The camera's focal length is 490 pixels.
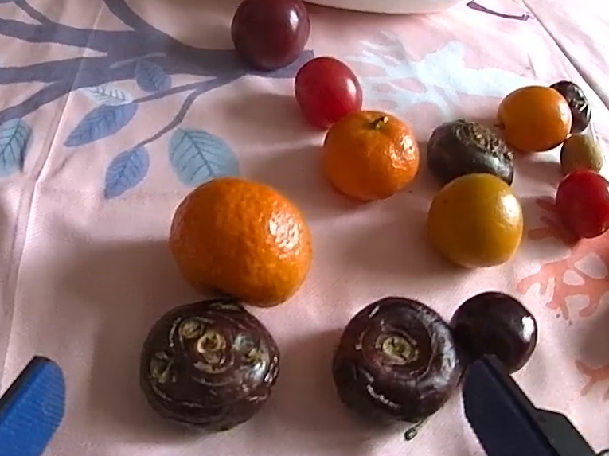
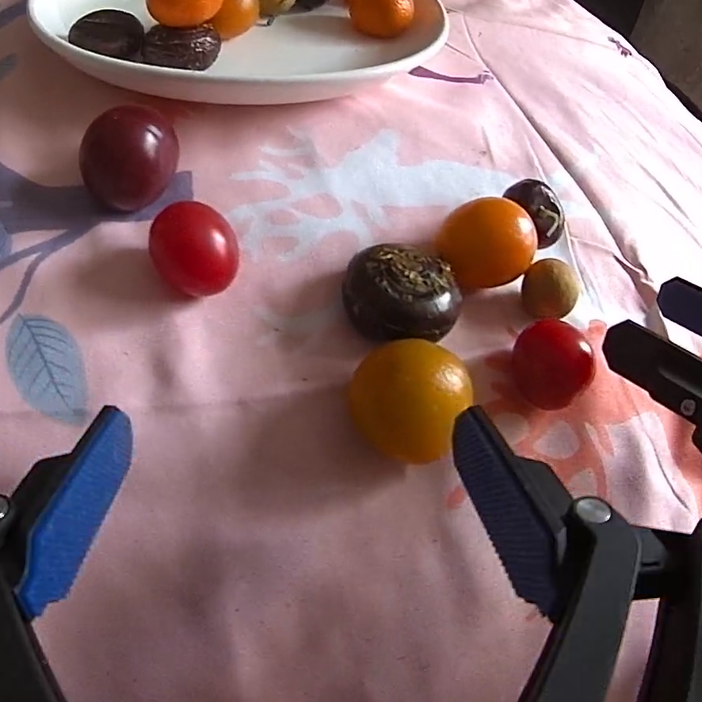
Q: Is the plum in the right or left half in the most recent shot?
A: left
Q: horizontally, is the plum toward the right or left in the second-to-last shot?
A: right
